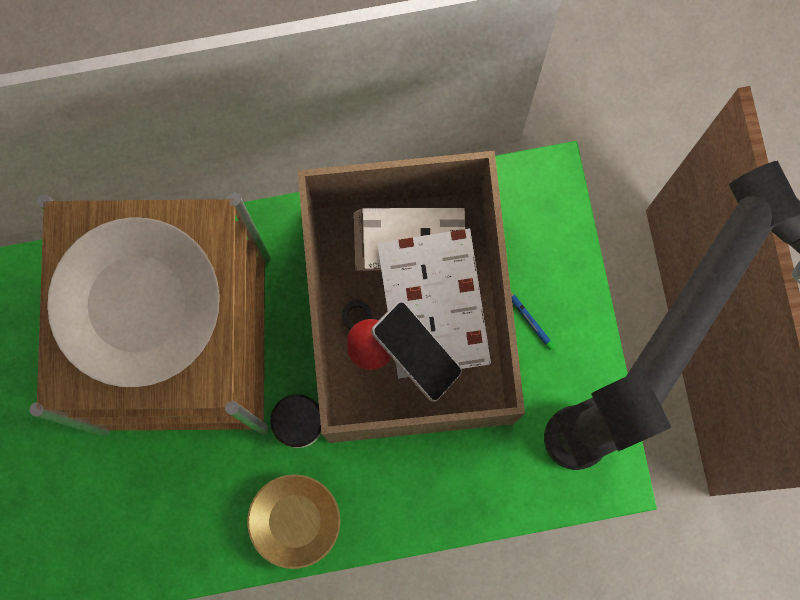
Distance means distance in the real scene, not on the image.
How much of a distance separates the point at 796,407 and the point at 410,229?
2.276 feet

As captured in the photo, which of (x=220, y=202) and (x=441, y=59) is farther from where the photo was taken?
(x=441, y=59)

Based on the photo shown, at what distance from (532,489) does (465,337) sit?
0.298 meters

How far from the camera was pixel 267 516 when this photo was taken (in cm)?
220.5

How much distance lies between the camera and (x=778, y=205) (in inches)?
77.52

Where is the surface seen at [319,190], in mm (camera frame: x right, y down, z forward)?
(-127, -173, 2171)

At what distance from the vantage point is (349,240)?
228.0 centimetres

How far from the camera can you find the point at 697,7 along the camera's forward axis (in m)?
3.148

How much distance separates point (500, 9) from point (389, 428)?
72.5cm

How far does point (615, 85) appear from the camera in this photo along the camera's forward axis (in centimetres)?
311.9

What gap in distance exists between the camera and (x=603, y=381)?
88.31 inches

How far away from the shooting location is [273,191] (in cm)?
308.3

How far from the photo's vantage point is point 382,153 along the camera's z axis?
298.0 cm

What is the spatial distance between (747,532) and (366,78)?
51.27 inches

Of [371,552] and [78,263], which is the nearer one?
[78,263]

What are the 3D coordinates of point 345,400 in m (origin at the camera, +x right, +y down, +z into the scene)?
(-0.089, 0.164, 2.237)

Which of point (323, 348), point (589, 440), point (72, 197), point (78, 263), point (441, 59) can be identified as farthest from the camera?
point (72, 197)
